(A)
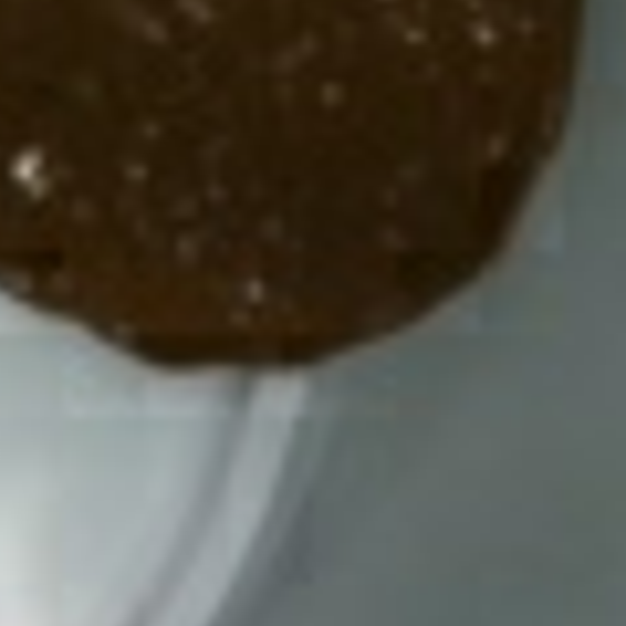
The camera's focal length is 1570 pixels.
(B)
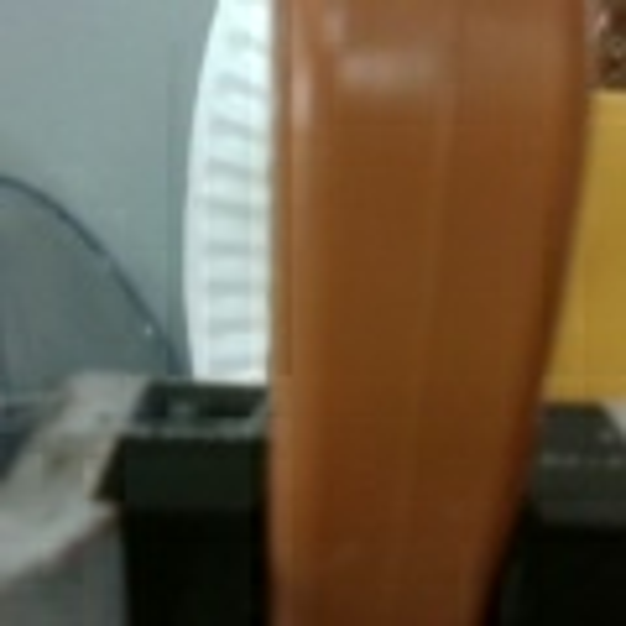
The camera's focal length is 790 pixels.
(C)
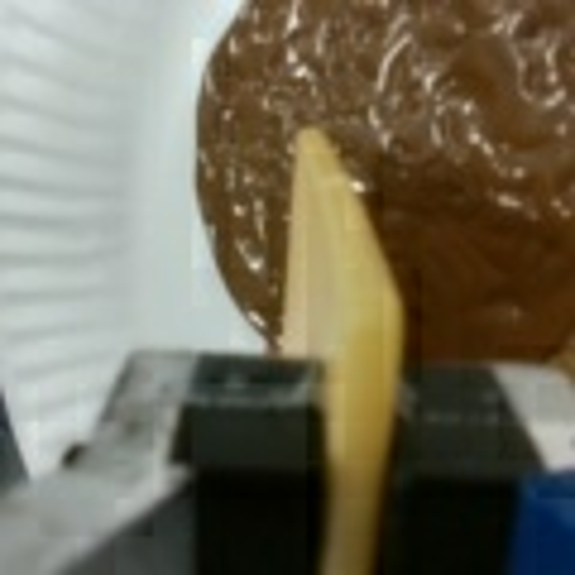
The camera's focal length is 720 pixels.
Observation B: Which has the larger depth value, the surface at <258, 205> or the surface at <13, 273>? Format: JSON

{"value": "surface at <13, 273>"}

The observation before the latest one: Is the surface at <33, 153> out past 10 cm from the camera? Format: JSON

{"value": true}

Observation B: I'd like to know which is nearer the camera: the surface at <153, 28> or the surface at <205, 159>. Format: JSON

{"value": "surface at <205, 159>"}

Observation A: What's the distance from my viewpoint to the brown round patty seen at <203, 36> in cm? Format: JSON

{"value_cm": 14.5}

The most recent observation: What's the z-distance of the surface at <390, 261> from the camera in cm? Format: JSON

{"value_cm": 11.1}

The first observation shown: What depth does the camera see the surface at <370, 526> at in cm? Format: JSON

{"value_cm": 28.1}

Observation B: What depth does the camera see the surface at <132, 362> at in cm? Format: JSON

{"value_cm": 22.6}

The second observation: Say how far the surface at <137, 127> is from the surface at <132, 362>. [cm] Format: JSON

{"value_cm": 6.6}

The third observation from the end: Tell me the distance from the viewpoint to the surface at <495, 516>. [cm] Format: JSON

{"value_cm": 27.5}

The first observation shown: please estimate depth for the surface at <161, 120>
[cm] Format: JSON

{"value_cm": 14.9}

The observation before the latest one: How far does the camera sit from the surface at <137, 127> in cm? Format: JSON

{"value_cm": 22.2}

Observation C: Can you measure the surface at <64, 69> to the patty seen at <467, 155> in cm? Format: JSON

{"value_cm": 9.4}

